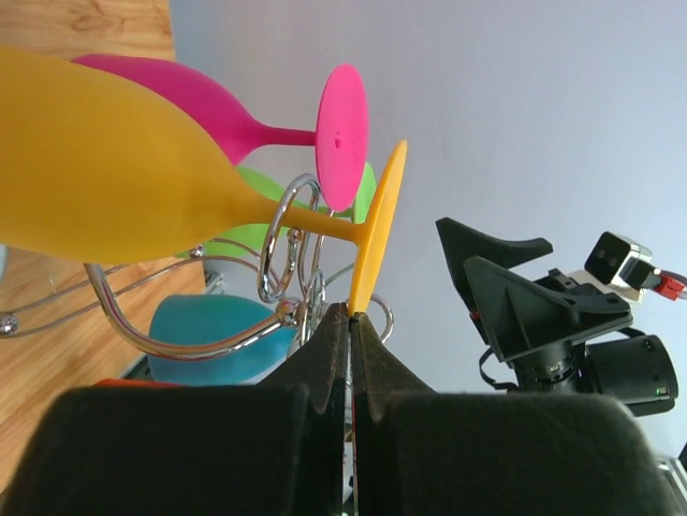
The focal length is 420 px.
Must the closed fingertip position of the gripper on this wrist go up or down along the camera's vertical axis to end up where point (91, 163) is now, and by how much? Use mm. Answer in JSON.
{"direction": "up", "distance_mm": 49}

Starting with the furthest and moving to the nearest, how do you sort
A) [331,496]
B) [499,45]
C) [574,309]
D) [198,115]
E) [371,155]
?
[371,155] → [499,45] → [574,309] → [198,115] → [331,496]

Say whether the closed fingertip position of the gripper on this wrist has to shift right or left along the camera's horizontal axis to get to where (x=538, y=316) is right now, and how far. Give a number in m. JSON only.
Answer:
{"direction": "right", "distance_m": 0.135}

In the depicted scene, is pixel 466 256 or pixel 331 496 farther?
pixel 466 256

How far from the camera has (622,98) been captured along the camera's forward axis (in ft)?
1.857

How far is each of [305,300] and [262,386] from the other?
0.215 m

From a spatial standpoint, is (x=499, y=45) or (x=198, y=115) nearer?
(x=198, y=115)

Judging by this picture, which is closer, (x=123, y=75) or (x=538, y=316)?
(x=123, y=75)

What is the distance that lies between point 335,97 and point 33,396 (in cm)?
45.9

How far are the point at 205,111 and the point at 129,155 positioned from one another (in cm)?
10.7

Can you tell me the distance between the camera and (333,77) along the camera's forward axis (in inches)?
7.73

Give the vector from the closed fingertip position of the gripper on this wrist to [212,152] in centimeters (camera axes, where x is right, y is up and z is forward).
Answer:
(-5.0, 5.9, 0.5)

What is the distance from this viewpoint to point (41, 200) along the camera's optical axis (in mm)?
129

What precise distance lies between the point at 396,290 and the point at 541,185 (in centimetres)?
29.6

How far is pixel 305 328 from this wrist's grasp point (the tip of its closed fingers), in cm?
10.1

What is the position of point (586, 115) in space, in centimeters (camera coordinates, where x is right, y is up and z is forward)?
(33.3, 20.5, 58.4)

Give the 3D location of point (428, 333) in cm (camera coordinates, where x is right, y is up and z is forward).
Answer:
(14.8, -13.5, 78.9)

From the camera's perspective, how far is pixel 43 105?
12.8cm

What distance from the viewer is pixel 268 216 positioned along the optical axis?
15.7 centimetres

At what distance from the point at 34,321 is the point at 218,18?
0.489 metres

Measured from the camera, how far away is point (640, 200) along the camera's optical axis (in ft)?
2.019

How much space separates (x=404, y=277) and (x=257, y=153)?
33.2 centimetres

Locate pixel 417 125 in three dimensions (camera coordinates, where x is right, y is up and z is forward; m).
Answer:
(0.102, 0.207, 0.636)

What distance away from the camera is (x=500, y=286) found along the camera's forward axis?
0.974 feet

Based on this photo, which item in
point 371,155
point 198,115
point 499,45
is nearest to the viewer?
point 198,115

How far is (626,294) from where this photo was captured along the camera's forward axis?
1.162ft

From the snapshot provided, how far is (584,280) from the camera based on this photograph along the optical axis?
14.82 inches
